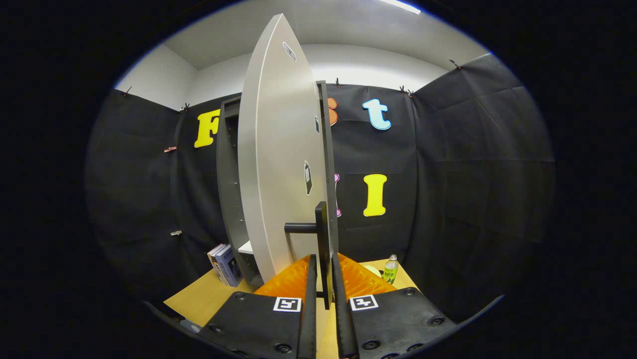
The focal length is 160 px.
camera-to-bottle near (390, 269) distance - 58.6 cm
farther from lens, point (211, 176) or point (447, 238) - Point (211, 176)
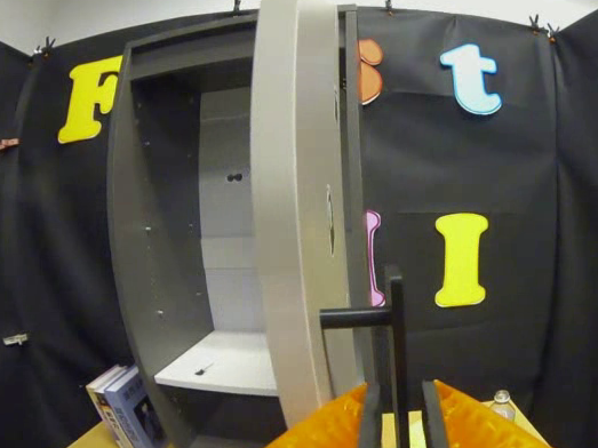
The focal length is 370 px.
camera-to-white shelf near (223, 361) distance - 61.3 cm
farther from lens, the dark grey shoe cabinet near (151, 201) or point (228, 24) - The dark grey shoe cabinet near (151, 201)
